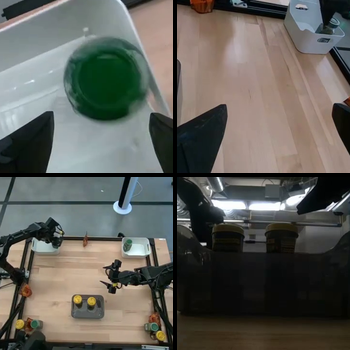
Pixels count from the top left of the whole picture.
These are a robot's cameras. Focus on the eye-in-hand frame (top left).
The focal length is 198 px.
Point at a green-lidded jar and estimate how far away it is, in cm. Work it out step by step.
Position in the image: (105, 86)
Edge pixels: (64, 69), (149, 88)
Apparent size = sqrt((149 - 64)^2 + (88 - 69)^2) = 87 px
Real size ≈ 4.6 cm
Depth = focal length * real size / apparent size = 198 * 4.6 / 87 = 10.5 cm
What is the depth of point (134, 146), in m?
0.212
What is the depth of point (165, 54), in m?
0.209
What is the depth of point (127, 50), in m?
0.102
